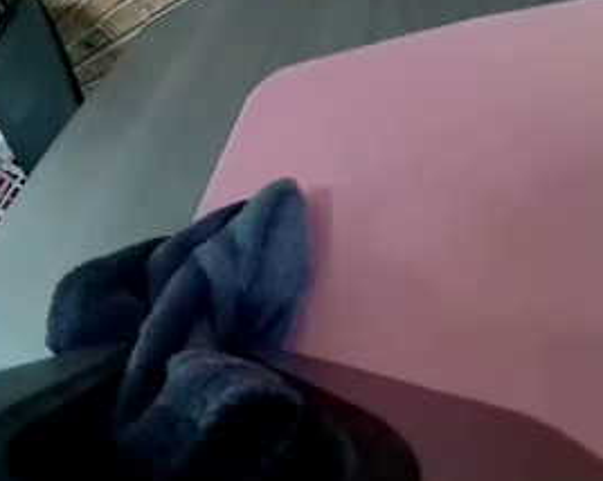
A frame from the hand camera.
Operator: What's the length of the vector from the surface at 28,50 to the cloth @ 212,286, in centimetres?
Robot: Somewhere around 72.1 centimetres.
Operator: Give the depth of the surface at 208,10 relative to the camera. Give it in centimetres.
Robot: About 37.7 centimetres.
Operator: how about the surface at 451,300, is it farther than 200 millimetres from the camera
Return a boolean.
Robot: False
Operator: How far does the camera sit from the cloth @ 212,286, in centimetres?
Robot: It's roughly 11.2 centimetres from the lens.
